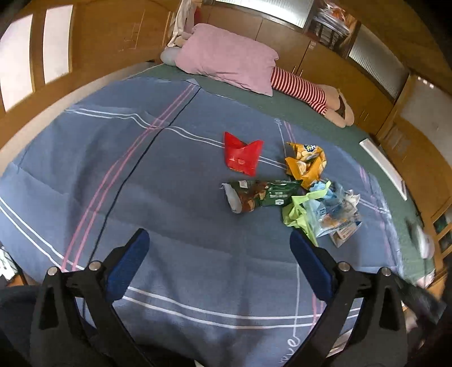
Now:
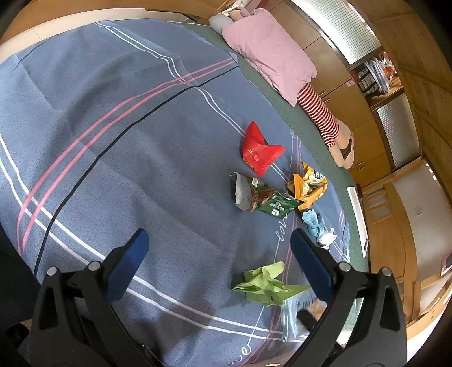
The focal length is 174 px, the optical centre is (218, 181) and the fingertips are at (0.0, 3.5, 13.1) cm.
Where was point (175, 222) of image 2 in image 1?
[182, 244]
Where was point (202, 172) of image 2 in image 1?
[193, 196]
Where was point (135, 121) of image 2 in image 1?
[125, 178]
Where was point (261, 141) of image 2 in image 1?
[239, 145]
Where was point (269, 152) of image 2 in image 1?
[250, 151]
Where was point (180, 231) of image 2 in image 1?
[189, 251]
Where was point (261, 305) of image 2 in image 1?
[295, 293]
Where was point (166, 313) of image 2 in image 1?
[194, 321]
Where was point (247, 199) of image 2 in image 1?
[240, 202]
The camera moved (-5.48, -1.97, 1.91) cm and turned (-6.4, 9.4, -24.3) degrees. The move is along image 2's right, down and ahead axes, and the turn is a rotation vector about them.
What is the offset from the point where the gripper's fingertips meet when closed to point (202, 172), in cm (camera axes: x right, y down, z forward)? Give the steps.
Match in image 1: (193, 196)
Lens distortion: small
Without the rotation = (193, 196) rotated by (6.4, -9.4, 24.3) degrees = (164, 159)
Parallax in x = 164 - 202 = -38 px
Pixels from centre = 164 - 218 = -54 px
Depth = (focal length * move right - pixels from centre * move ahead) / parallax = (174 * (-5.48) - (-54) * 1.91) / (-38) = (-953.52 - (-103.14)) / (-38) = -850.38 / (-38) = 22.4 cm
Right of the camera = (x - centre x) * depth / focal length = (202 - 218) * 22.4 / 174 = -2.1 cm
Down from the camera = (y - centre y) * depth / focal length = (172 - 181) * 22.4 / 174 = -1.2 cm
Offset = (right, down, depth) - fingertips = (-2.1, -1.2, 22.4) - (0.0, 3.5, 13.1) = (-2.1, -4.7, 9.3) cm
Is that point where the fingertips would close? no
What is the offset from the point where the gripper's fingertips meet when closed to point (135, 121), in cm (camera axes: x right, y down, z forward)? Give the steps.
Match in image 1: (125, 178)
Lens distortion: noticeable, but triangulation still works here
Without the rotation = (125, 178) rotated by (6.4, -9.4, 24.3) degrees = (98, 108)
Parallax in x = 98 - 135 = -37 px
Pixels from centre = 98 - 218 = -120 px
Depth = (focal length * move right - pixels from centre * move ahead) / parallax = (174 * (-5.48) - (-120) * 1.91) / (-37) = (-953.52 - (-229.2)) / (-37) = -724.32 / (-37) = 19.6 cm
Right of the camera: about -10.7 cm
Down from the camera: about -7.8 cm
Offset = (right, down, depth) - fingertips = (-10.7, -7.8, 19.6) - (0.0, 3.5, 13.1) = (-10.7, -11.3, 6.5) cm
Is that point where the fingertips would close? no
